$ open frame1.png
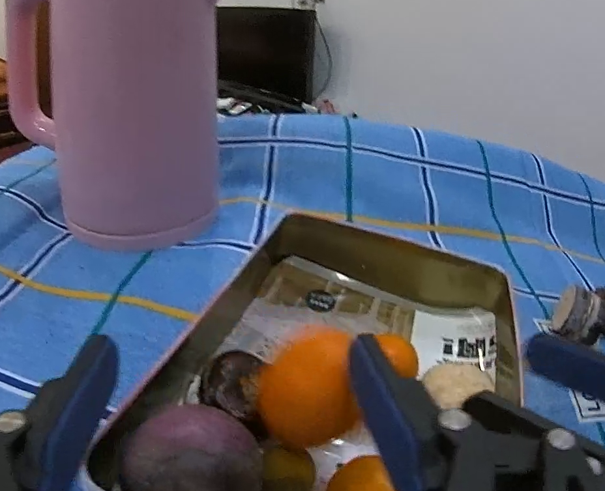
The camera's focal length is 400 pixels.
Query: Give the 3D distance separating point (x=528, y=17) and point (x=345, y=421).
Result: Looks like 59.0 inches.
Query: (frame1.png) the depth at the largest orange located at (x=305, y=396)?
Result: That's 5.0 inches.
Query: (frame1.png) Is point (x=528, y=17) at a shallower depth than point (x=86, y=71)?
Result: no
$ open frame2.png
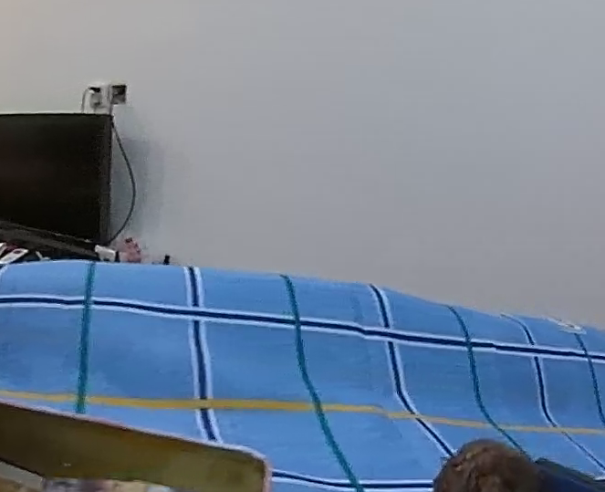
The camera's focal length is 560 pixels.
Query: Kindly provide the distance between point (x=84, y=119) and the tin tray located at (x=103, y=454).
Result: ~66.2 inches
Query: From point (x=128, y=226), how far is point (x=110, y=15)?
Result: Approximately 30.5 inches.
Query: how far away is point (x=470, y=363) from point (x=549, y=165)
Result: That's roughly 41.4 inches.
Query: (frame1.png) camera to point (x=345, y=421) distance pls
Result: 5.2 inches.
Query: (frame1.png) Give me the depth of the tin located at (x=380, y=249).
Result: The tin located at (x=380, y=249) sits about 9.7 inches away.
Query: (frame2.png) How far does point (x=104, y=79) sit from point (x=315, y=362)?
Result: About 67.6 inches.
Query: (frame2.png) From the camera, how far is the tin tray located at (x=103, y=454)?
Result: I'd estimate 8.7 inches.
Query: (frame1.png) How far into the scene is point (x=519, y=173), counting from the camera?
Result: Depth: 15.7 inches.
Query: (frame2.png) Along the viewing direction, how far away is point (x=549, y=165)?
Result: The depth is 52.0 inches.
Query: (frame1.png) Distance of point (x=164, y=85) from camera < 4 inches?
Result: no
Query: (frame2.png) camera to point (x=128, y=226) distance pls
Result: 72.8 inches, roughly.
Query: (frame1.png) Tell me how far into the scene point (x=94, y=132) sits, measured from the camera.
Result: 9.2 inches, roughly.
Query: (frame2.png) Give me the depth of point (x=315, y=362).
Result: The depth is 15.9 inches.
